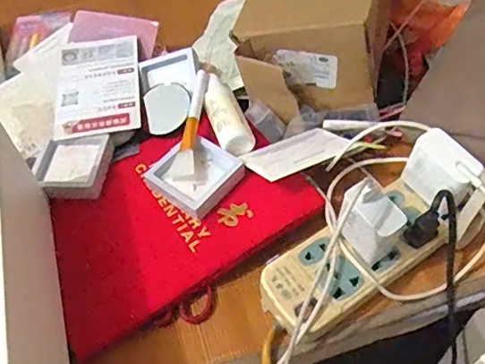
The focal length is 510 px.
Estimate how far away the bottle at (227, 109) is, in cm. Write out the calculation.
Opposite edges: (209, 73), (247, 153)
Actual span ≈ 9.0 cm
Span in the image = sqrt((247 - 209)^2 + (153 - 73)^2) = 89 px
Distance = focal length * actual span / span in the image = 510 * 9.0 / 89 = 51.6 cm
